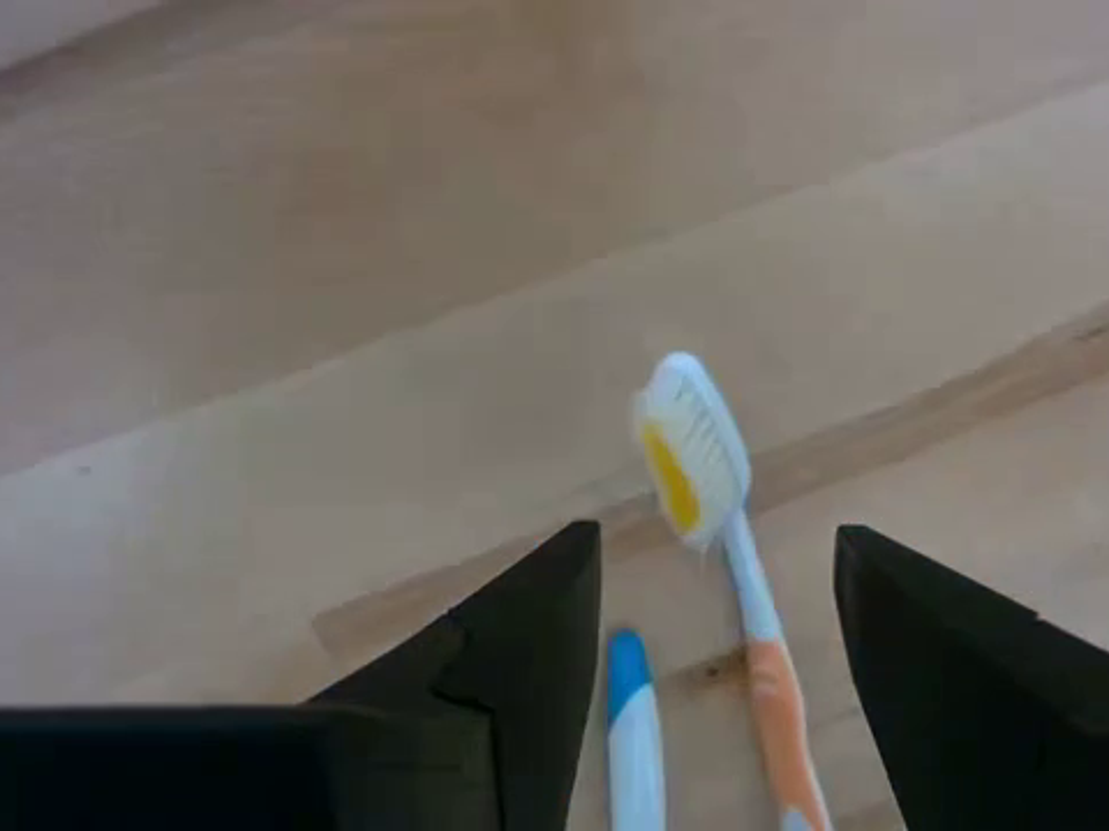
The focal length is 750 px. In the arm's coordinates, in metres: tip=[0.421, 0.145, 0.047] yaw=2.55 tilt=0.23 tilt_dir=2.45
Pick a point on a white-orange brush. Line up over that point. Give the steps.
White-orange brush: at (754, 596)
Where the gripper would land: (686, 497)
Offset right in the image ≈ 0.018 m
Offset up in the image ≈ -0.030 m
Image right, in the arm's axes = (cos(yaw), sin(yaw)) = (cos(2.55), sin(2.55)) = (-0.830, 0.558)
Image up, in the arm's axes = (-sin(yaw), cos(yaw)) = (-0.558, -0.830)
Move = offset right × image right + offset up × image up = 0.018 × (-0.830, 0.558) + (-0.030) × (-0.558, -0.830) = (0.002, 0.035) m
New position = tip + move = (0.421, 0.145) + (0.002, 0.035) = (0.423, 0.180) m
Length of the move = √(0.002² + 0.035²) = 0.035 m
Lined up before moving (within 0.02 m)? 0.035 ≥ 0.02, so no
